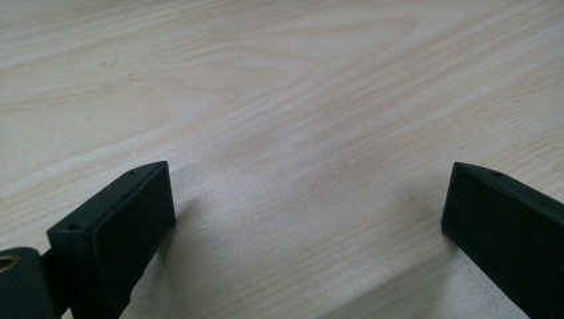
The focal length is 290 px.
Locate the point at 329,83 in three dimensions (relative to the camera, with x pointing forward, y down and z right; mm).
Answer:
(124, -33, 20)

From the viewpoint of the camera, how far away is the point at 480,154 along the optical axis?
0.11 m

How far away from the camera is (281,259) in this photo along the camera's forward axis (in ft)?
0.30

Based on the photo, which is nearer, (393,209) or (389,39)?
(393,209)

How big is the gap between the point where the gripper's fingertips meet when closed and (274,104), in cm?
3.3

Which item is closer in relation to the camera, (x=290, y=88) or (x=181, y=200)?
(x=181, y=200)

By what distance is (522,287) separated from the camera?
6.4 cm

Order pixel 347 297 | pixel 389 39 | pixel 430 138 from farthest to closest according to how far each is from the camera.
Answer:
pixel 389 39 > pixel 430 138 > pixel 347 297

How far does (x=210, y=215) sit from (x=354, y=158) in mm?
56

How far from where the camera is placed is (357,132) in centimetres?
11.4

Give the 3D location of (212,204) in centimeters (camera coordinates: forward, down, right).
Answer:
(10.1, 1.6, -2.4)

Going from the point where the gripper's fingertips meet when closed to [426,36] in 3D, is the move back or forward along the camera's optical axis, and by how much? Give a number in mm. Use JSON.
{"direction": "forward", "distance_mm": 23}

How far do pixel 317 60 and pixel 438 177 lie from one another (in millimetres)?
70

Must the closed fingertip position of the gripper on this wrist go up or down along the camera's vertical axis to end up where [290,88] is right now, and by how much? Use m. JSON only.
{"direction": "up", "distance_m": 0.038}

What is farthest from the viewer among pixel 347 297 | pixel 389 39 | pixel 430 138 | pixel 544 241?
pixel 389 39

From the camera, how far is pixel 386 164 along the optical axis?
0.11 meters

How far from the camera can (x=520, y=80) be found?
125 millimetres

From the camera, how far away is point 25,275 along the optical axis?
0.165 feet

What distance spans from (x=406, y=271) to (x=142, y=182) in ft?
0.27

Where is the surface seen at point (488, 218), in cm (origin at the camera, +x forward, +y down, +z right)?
(7.0, 1.4, 5.1)

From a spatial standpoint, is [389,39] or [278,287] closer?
[278,287]

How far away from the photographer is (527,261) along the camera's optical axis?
0.203 ft

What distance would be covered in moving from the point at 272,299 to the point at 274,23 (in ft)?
0.40

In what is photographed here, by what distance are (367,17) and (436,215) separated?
101mm

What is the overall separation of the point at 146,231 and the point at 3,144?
3.43 inches

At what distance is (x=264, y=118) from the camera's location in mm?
117

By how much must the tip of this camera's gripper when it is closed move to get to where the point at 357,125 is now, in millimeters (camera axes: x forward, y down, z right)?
(1, -21, 20)
